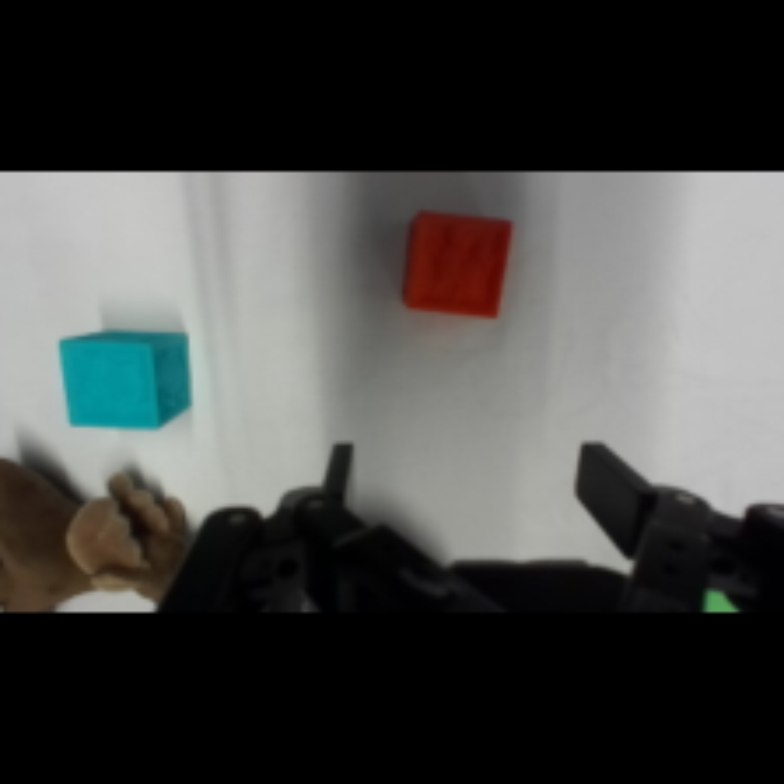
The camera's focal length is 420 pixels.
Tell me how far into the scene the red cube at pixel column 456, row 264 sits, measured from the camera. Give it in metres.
Around 0.249 metres

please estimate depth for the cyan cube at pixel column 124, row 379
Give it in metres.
Around 0.264 metres

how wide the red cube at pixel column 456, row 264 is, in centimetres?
Around 5.8 centimetres

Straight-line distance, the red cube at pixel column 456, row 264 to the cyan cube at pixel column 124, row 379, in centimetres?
Around 21.6 centimetres

